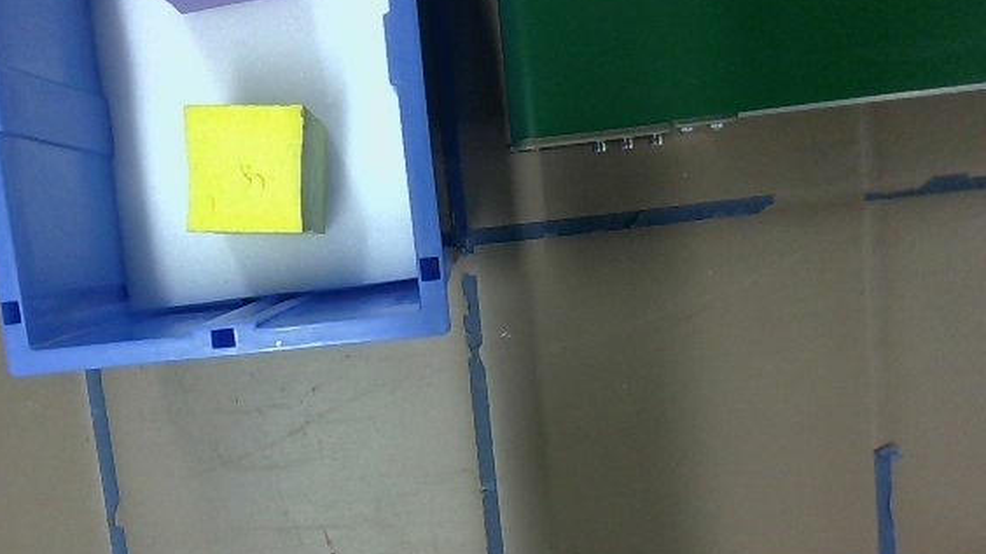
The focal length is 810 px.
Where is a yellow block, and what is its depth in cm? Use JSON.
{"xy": [245, 147], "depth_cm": 40.6}
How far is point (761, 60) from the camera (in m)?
0.401
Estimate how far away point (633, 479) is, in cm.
50.3
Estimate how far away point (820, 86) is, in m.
0.401
